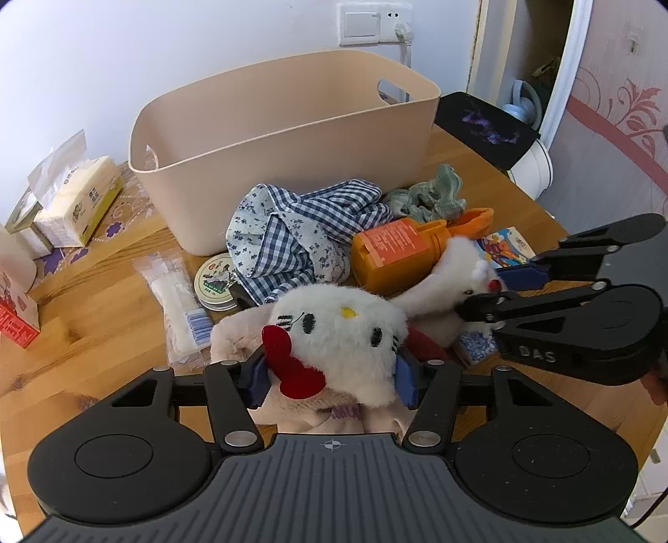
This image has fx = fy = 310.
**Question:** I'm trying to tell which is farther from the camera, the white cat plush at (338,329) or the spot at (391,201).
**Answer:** The more distant is the spot at (391,201).

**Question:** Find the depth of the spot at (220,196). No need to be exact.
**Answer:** Looks like 0.23 metres.

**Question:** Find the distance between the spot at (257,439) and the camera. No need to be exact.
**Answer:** Its depth is about 0.06 metres.

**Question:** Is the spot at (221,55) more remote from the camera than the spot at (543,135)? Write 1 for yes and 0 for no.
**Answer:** 0

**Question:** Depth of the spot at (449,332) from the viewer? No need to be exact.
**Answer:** It's about 0.19 metres away.

